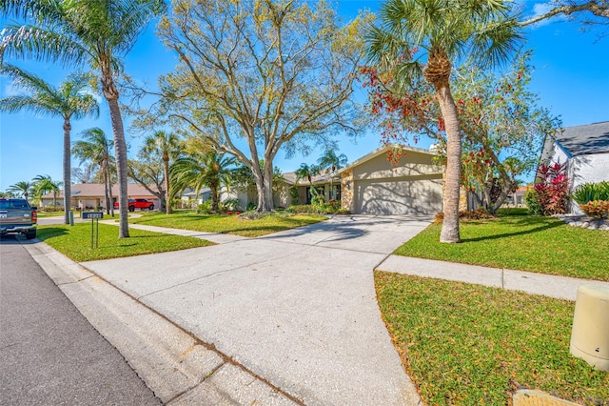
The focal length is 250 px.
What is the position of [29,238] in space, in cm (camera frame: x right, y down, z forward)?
(-1215, 157, 1098)

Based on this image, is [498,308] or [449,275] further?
[449,275]

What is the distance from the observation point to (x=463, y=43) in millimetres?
8094

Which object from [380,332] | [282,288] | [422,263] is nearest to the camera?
[380,332]

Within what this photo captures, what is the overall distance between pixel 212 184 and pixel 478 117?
18658 mm

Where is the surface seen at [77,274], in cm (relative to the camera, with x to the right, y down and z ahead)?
(-500, 156, 548)

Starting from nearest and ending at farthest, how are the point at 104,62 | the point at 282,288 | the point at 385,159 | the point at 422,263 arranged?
the point at 282,288 < the point at 422,263 < the point at 104,62 < the point at 385,159

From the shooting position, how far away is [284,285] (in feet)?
14.3

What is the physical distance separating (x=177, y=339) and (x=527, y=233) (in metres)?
9.63

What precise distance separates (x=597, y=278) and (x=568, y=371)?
3413 mm

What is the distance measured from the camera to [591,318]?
7.23ft

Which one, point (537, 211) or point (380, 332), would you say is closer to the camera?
point (380, 332)

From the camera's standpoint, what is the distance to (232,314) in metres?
3.36

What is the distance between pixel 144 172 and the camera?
32.1 metres

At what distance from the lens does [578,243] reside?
610 cm

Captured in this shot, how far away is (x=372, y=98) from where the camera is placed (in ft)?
35.4

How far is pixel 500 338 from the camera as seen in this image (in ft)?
8.46

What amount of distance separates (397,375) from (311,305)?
156 cm

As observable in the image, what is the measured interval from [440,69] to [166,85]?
41.5 ft

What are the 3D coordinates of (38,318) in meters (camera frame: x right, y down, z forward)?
(-3.68, 1.60, 3.45)

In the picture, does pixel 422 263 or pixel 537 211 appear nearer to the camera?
pixel 422 263

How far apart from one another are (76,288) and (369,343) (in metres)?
5.36

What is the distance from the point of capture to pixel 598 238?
20.9 feet
